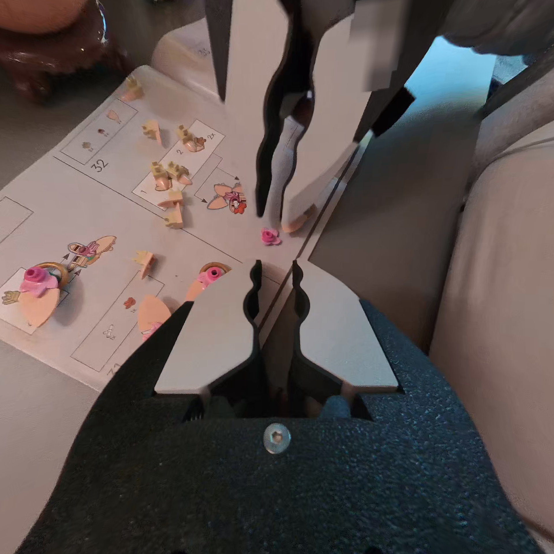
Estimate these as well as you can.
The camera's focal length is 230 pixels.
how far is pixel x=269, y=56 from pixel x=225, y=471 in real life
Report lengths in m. It comes to 0.14 meters.
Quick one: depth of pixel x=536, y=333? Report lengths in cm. 10 centimeters.
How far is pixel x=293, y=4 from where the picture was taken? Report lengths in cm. 9 centimeters from the camera.
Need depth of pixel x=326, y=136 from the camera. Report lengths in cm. I'd estimate 10 centimeters.
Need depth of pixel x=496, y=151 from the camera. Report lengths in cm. Approximately 21 centimeters.
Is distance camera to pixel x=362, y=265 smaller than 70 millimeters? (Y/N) N.
